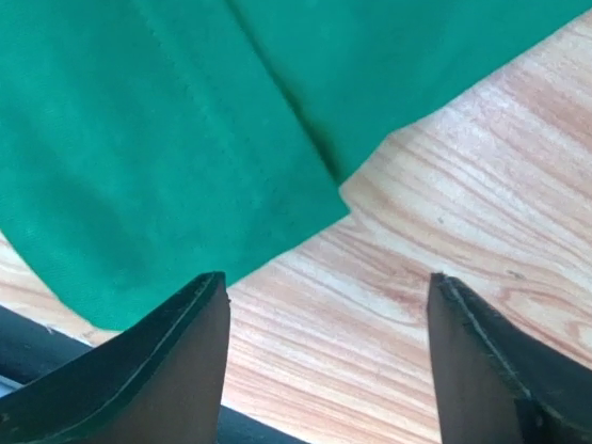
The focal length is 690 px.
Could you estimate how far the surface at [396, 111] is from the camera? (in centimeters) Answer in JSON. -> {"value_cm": 17.7}
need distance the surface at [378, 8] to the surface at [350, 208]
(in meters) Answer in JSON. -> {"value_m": 0.053}
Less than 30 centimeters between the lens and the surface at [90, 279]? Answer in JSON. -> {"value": true}
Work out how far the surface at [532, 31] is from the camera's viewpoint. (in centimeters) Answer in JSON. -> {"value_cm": 16.9}
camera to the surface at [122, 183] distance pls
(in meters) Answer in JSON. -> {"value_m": 0.188}
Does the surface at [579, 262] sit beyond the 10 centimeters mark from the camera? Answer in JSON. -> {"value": true}
